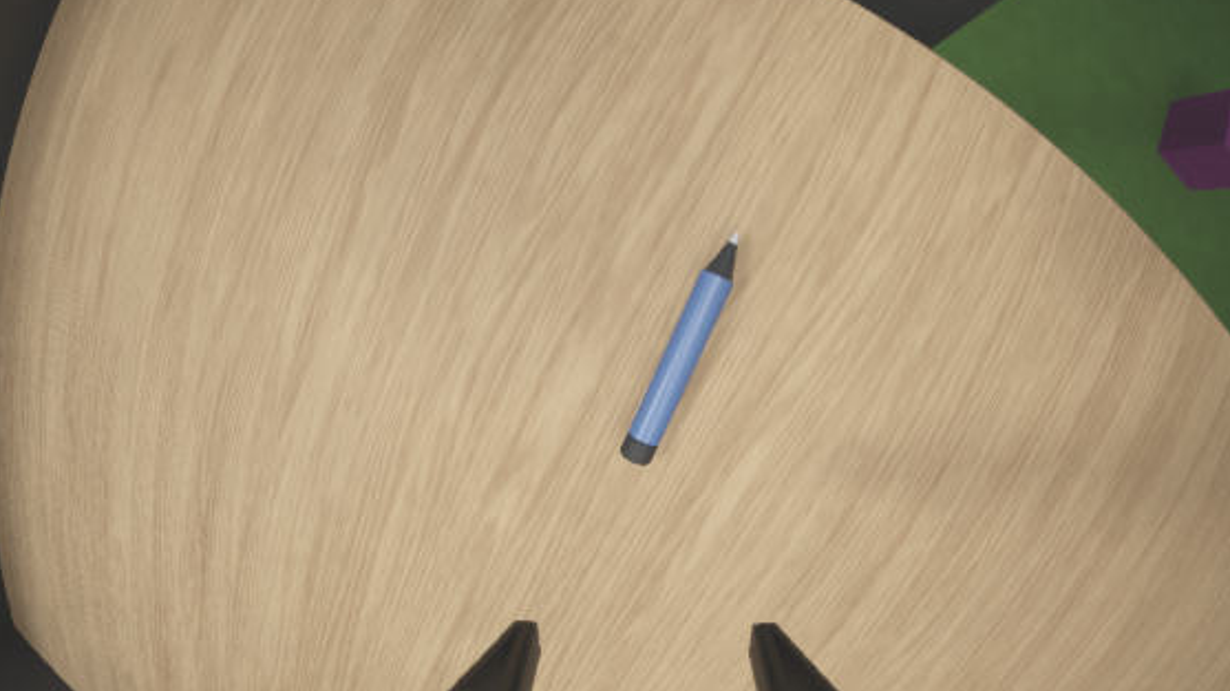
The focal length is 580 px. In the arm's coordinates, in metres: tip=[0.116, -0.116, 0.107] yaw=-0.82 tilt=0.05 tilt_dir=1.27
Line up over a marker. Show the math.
Marker: pixel (681, 356)
Where the gripper would land: (652, 461)
Offset right in the picture ≈ 0.010 m
Offset up in the picture ≈ 0.046 m
Picture right, in the arm's axes = (cos(yaw), sin(yaw)) = (cos(-0.82), sin(-0.82)) = (0.682, -0.731)
Picture up, in the arm's axes = (-sin(yaw), cos(yaw)) = (0.731, 0.682)
Move = offset right * picture right + offset up * picture up = 0.010 * (0.682, -0.731) + 0.046 * (0.731, 0.682) = (0.040, 0.024) m
Goal = tip + move = (0.116, -0.116) + (0.040, 0.024) = (0.156, -0.092) m
Length of the move = sqrt(0.040^2 + 0.024^2) = 0.047 m
Already lined up (within 0.02 m)? 0.047 >= 0.02, so no
